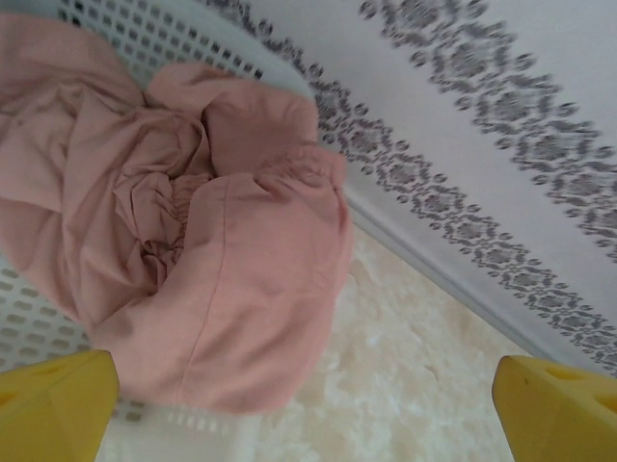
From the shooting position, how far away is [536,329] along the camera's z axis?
1.919 ft

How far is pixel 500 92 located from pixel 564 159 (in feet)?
0.314

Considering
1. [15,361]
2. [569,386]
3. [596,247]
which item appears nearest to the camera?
[569,386]

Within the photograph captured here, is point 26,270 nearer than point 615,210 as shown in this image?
Yes

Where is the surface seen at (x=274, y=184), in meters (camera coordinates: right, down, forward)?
(-0.018, -0.031, 0.239)

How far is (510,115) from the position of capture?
33.7cm

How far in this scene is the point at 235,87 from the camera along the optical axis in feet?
1.038

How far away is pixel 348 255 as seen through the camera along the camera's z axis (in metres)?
0.295

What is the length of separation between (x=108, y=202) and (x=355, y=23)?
246 millimetres

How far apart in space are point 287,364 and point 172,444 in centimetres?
9.9

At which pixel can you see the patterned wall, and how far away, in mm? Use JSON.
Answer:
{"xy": [501, 144], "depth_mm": 363}

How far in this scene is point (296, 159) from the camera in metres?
0.283

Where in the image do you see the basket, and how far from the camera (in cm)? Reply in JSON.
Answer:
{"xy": [145, 29], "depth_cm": 30.9}

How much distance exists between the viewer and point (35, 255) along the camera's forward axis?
0.262 m

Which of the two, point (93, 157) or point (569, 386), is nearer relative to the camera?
point (569, 386)

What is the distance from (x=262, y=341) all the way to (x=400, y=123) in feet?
0.873

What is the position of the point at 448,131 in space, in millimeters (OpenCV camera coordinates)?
(144, -101, 370)

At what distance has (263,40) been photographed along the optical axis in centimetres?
35.8

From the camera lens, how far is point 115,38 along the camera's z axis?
1.039ft
